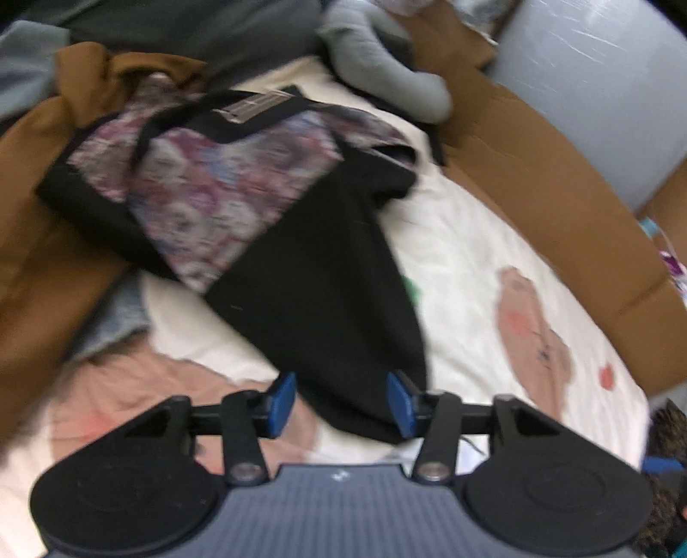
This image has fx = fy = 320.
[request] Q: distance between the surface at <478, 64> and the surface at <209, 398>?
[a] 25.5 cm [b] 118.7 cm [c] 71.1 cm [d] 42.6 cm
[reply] [c] 71.1 cm
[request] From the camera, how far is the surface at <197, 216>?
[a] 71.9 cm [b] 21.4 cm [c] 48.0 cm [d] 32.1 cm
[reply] [b] 21.4 cm
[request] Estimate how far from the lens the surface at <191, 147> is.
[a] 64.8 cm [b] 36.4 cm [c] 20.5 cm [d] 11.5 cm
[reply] [c] 20.5 cm
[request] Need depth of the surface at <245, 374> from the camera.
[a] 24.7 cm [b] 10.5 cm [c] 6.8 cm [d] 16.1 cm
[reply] [a] 24.7 cm
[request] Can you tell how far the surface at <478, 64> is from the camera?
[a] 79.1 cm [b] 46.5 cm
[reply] [b] 46.5 cm
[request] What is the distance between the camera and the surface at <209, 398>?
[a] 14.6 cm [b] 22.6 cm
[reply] [b] 22.6 cm
